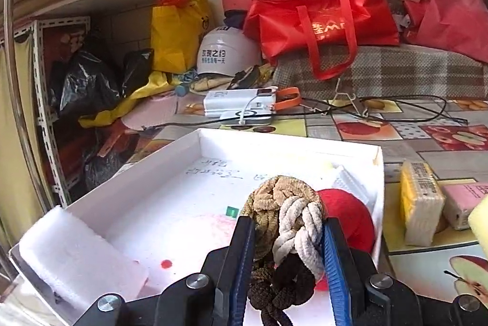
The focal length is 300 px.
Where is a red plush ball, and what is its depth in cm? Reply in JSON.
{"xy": [350, 214], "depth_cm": 18.4}
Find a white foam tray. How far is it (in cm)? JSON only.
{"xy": [291, 149], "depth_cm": 36.1}
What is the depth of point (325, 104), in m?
0.574
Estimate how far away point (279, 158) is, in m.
0.367
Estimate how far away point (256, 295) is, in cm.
11.1
